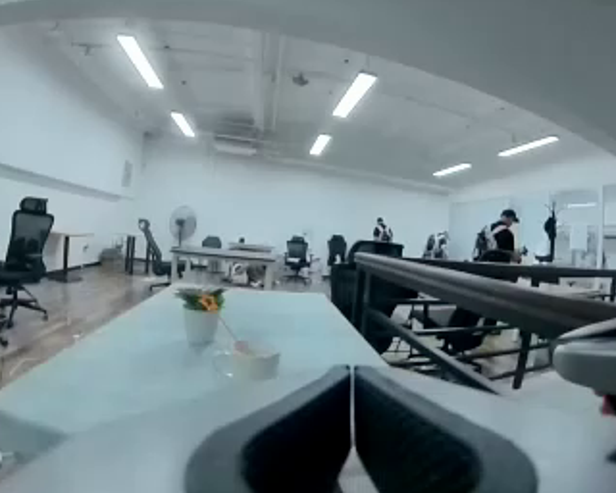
the little flower pot depth estimate ... 77 cm
nearer of the cup at column 251, row 359 and the point at column 118, row 25 ... the cup at column 251, row 359
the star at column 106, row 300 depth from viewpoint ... not in this picture
